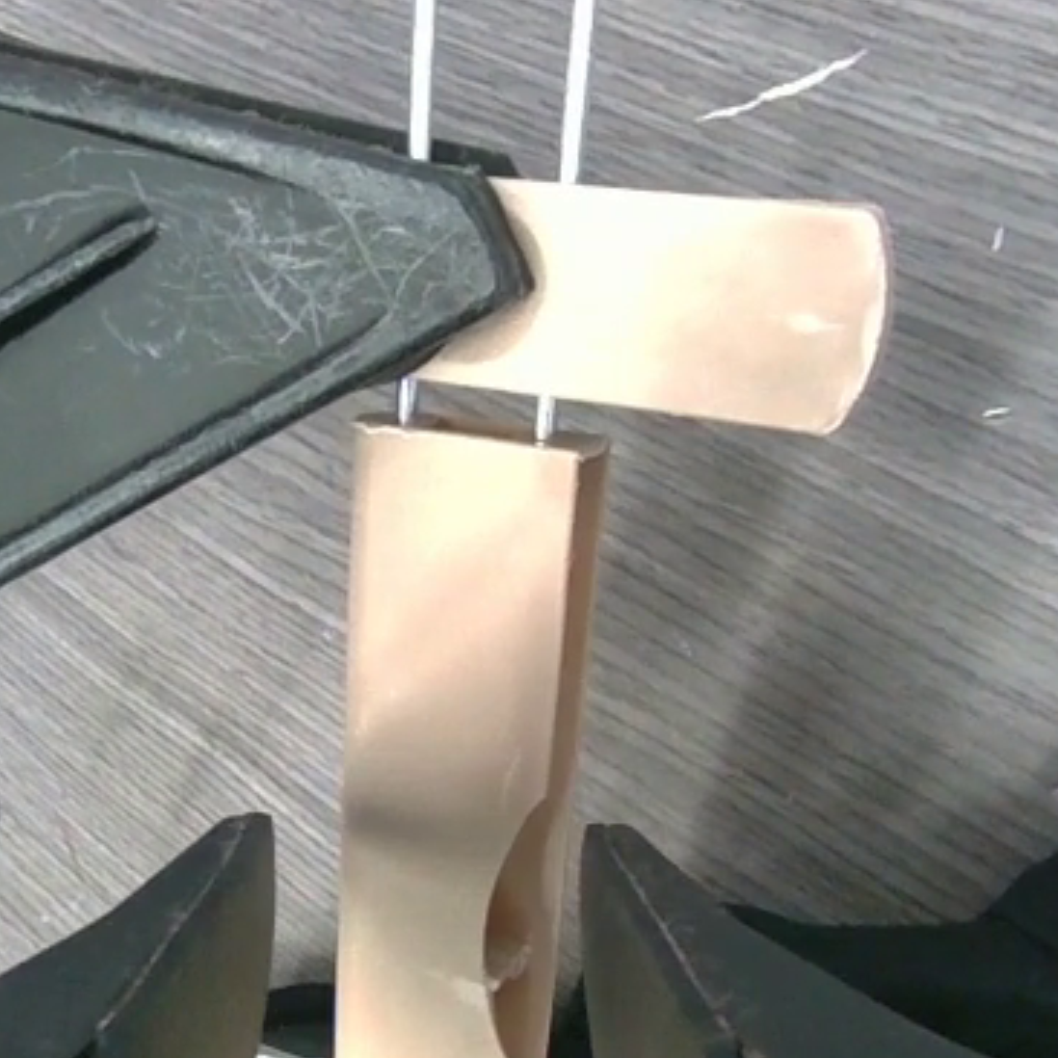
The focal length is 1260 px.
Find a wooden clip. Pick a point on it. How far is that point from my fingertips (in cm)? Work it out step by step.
Where the fingertips would meet: pixel (419, 852), depth ≈ 14.9 cm
Wooden clip: pixel (700, 316), depth ≈ 11.6 cm
Ahead = object depth − fingertip depth = 11.6 − 14.9 = -3.3 cm
Right of the fingertips ≈ 2.7 cm
Down from the fingertips ≈ -5.4 cm
Straight-line distance = √(ahead² + right² + down²) = √((-3.3)² + 2.7² + (-5.4)²) = 6.9 cm
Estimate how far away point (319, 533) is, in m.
0.237
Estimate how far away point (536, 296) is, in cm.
12.2
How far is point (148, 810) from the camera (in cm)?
26.1
